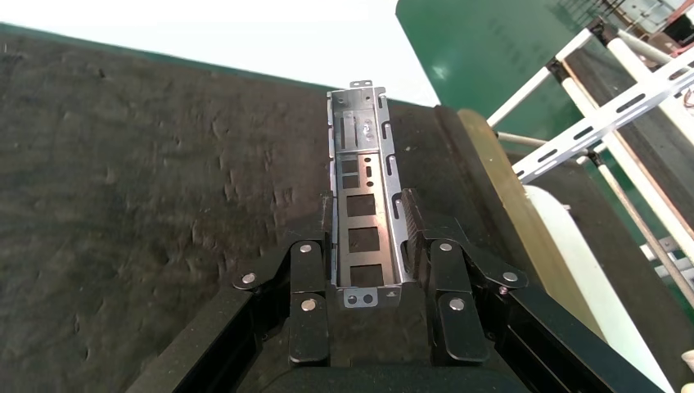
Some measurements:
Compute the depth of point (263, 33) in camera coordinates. 0.488 m
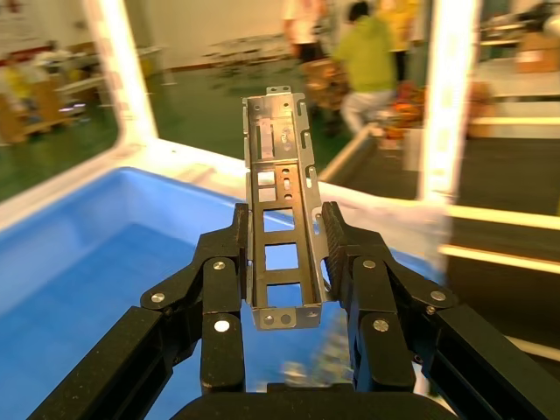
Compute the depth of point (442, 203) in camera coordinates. 0.438 m
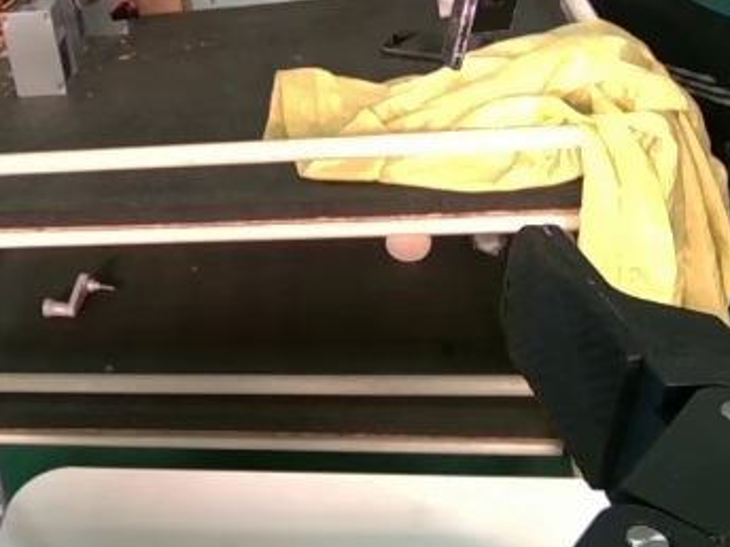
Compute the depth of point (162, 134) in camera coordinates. 1.283 m
